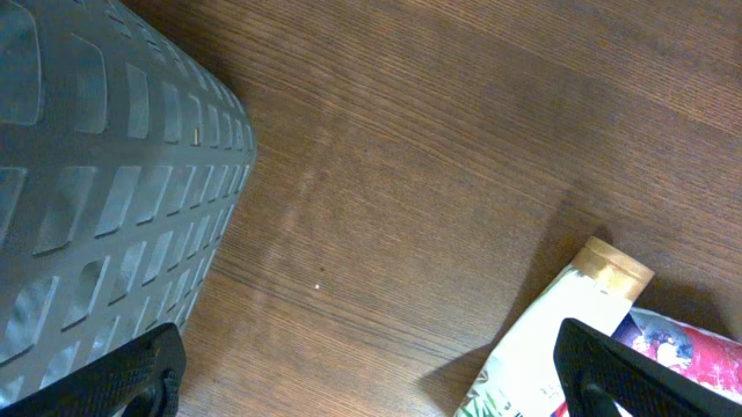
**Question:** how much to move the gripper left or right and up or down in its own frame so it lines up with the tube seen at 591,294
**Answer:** 6.2 inches right and 4.0 inches down

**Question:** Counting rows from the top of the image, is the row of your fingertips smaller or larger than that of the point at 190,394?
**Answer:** smaller

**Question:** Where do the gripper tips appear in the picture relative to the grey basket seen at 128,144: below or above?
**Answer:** below

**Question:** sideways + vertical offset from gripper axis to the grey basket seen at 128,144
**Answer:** 3.1 inches left and 1.5 inches up

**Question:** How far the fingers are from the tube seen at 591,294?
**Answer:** 9.3 inches

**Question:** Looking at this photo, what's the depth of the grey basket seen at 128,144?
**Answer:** 4.9 inches

